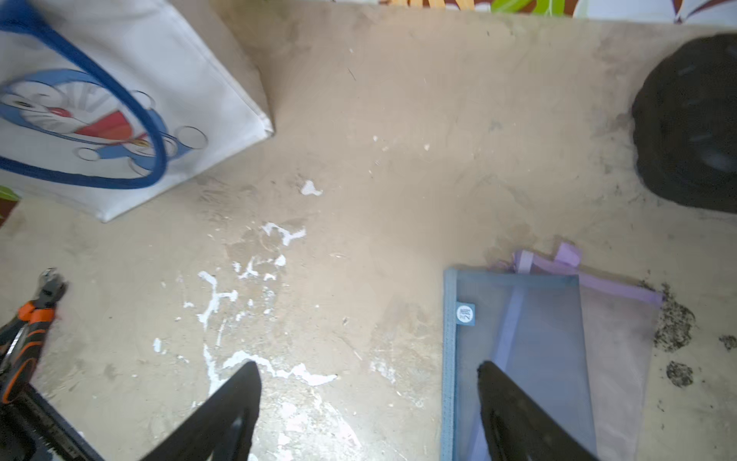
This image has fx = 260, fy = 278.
(1) Estimate how far from the lens the canvas bag at <111, 136> is.
Options: 211 millimeters | 322 millimeters | 491 millimeters
Solution: 322 millimeters
(2) the move, not forward, that aims the claw at the canvas bag at <111, 136>?
Options: left 321 millimeters, down 41 millimeters | right 321 millimeters, down 41 millimeters | left 321 millimeters, up 41 millimeters | right 321 millimeters, up 41 millimeters
Solution: left 321 millimeters, up 41 millimeters
